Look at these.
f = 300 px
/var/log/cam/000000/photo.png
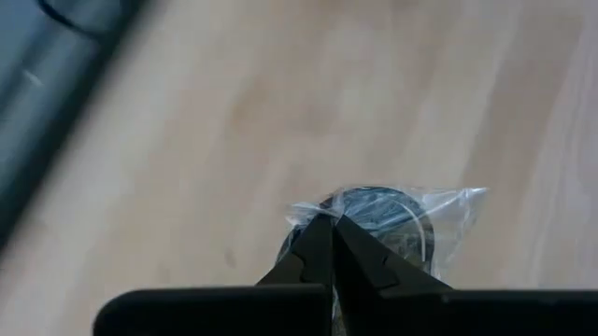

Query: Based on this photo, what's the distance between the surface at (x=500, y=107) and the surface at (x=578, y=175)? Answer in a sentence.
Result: The vector from the surface at (x=500, y=107) to the surface at (x=578, y=175) has a length of 7.3 cm.
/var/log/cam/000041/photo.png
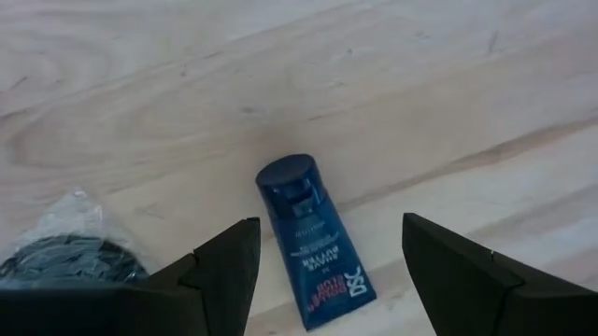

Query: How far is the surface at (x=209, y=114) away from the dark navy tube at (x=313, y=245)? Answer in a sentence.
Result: A straight line from the surface at (x=209, y=114) to the dark navy tube at (x=313, y=245) would be 8.0 cm long.
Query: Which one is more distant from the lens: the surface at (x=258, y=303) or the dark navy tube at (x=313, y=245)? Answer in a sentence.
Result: Between the dark navy tube at (x=313, y=245) and the surface at (x=258, y=303), the one that lies farther from the camera is the surface at (x=258, y=303).
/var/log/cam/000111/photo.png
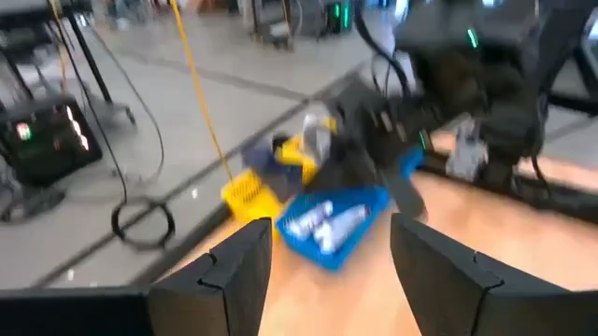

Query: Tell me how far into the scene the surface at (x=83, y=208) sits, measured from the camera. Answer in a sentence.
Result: The surface at (x=83, y=208) sits 174.8 cm from the camera.
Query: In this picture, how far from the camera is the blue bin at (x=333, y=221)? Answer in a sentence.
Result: From the viewpoint of this photo, the blue bin at (x=333, y=221) is 48.0 cm away.
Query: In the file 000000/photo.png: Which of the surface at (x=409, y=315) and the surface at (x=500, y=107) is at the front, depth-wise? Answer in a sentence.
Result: In the depth comparison of the surface at (x=409, y=315) and the surface at (x=500, y=107), the closer one is the surface at (x=409, y=315).
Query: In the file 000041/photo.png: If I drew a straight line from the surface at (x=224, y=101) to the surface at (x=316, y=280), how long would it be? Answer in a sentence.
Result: The real-world distance between the surface at (x=224, y=101) and the surface at (x=316, y=280) is approximately 10.2 cm.
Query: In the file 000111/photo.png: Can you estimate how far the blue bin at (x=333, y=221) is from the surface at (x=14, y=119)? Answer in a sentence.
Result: Measured point to point, the surface at (x=14, y=119) and the blue bin at (x=333, y=221) are 214.3 cm apart.
